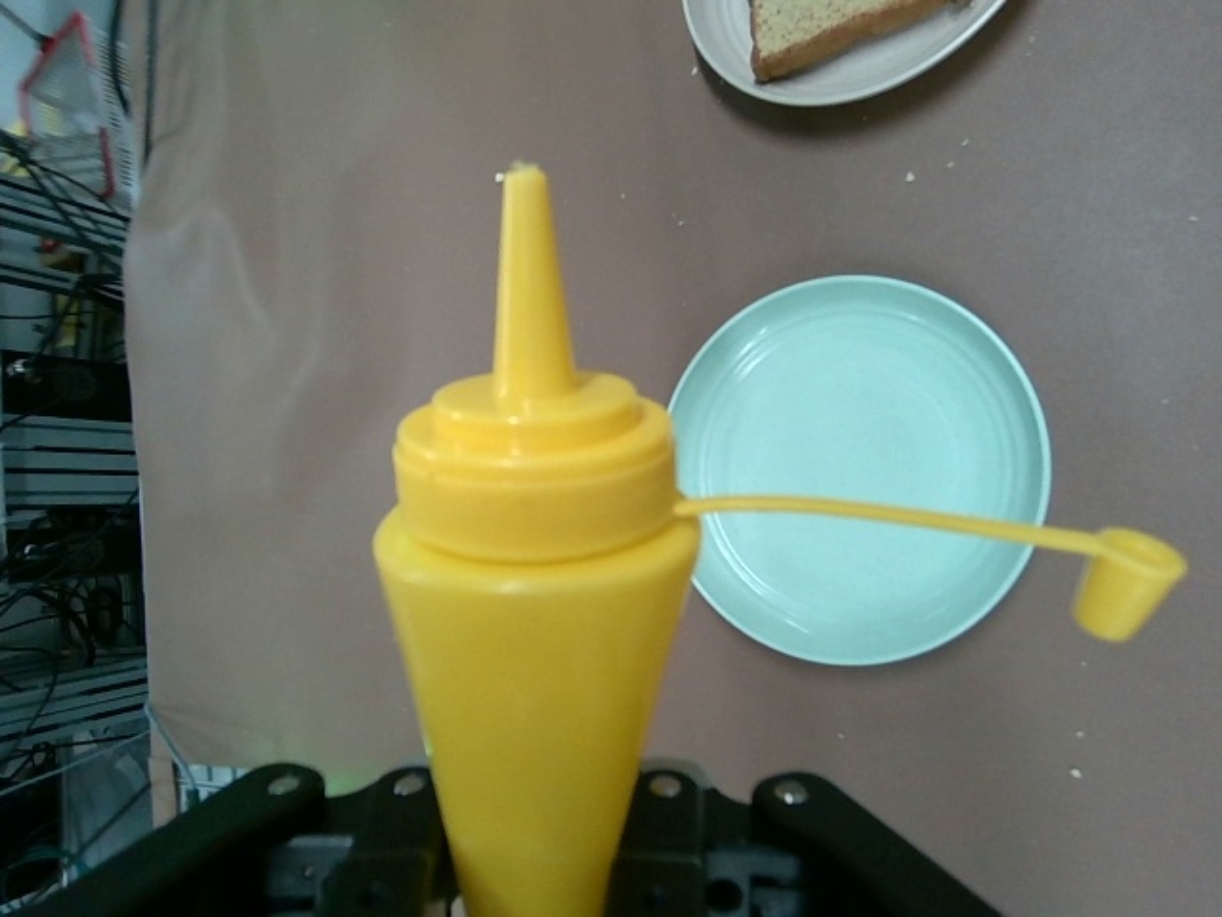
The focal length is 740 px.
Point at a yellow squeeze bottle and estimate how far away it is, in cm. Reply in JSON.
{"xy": [537, 553], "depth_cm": 8.7}
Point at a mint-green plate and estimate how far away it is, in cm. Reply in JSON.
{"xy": [850, 386], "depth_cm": 39.5}
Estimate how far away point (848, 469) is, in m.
0.395
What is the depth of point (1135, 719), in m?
0.330
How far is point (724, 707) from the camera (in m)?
0.430
